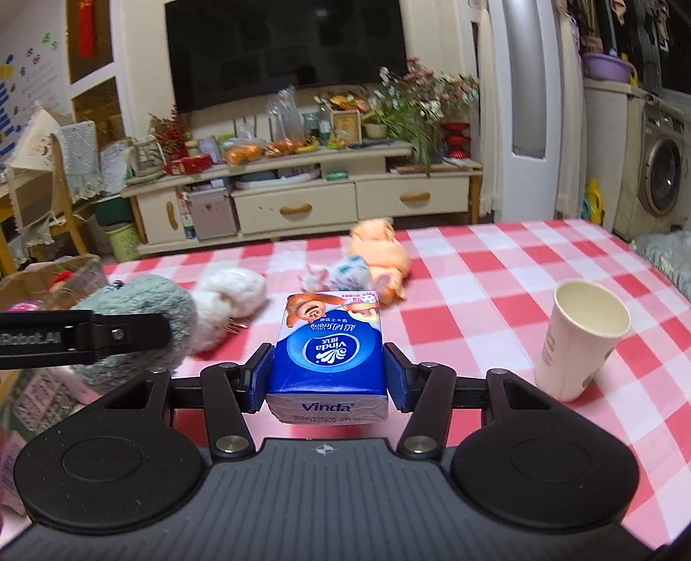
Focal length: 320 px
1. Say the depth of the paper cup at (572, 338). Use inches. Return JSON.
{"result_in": 6.1}
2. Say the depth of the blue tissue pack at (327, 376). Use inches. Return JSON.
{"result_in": 4.3}
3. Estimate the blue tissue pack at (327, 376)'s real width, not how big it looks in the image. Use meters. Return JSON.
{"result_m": 0.041}
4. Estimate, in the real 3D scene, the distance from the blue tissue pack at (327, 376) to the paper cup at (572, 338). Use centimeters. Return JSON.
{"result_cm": 16.1}
